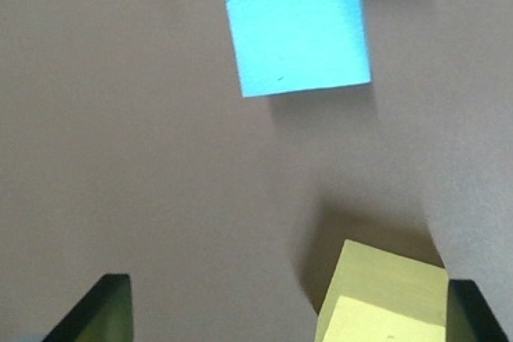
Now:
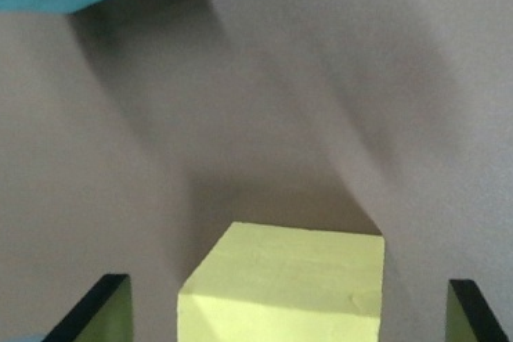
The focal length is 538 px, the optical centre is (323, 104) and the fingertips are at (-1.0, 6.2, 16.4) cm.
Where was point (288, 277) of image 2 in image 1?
[398, 293]
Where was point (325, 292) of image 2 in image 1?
[424, 308]
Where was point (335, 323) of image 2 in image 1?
[433, 331]
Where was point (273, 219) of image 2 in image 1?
[374, 243]
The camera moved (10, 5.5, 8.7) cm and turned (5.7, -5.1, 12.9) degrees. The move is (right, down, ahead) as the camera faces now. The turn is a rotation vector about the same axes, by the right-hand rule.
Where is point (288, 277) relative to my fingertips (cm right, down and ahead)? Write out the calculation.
In image 1: (398, 293)
Lens distortion: small
With the camera's turn undone = (398, 293) rotated by (-5.7, 5.1, -12.9) degrees = (501, 331)
Shift in x = 501 - 288 = 213 px
Pixels from centre = 501 - 323 = 178 px
Depth = (focal length * move right - pixels from centre * move ahead) / shift = (538 * 10 - 178 * 8.7) / 213 = (5380 - 1548.6) / 213 = 3831.4 / 213 = 18.0 cm
Right of the camera = (x - centre x) * depth / focal length = (288 - 323) * 18.0 / 538 = -1.2 cm
Down from the camera = (y - centre y) * depth / focal length = (277 - 104) * 18.0 / 538 = 5.8 cm
From the fingertips = (right, down, depth) - fingertips = (-1.2, 5.8, 18.0) - (-1.0, 6.2, 16.4) = (-0.2, -0.4, 1.6) cm
Would the fingertips close on that exact spot? no
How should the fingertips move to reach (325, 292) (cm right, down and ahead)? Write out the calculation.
In image 1: (424, 308)
Lens distortion: small
With the camera's turn undone = (424, 308) rotated by (-5.7, 5.1, -12.9) degrees = (532, 342)
Shift in x = 532 - 325 = 207 px
Pixels from centre = 532 - 323 = 209 px
Depth = (focal length * move right - pixels from centre * move ahead) / shift = (538 * 10 - 209 * 8.7) / 207 = (5380 - 1818.3) / 207 = 3561.7 / 207 = 17.2 cm
Right of the camera = (x - centre x) * depth / focal length = (325 - 323) * 17.2 / 538 = 0.1 cm
Down from the camera = (y - centre y) * depth / focal length = (292 - 104) * 17.2 / 538 = 6.0 cm
From the fingertips = (right, down, depth) - fingertips = (0.1, 6.0, 17.2) - (-1.0, 6.2, 16.4) = (1.1, -0.2, 0.8) cm
Would the fingertips close on that exact spot? maybe
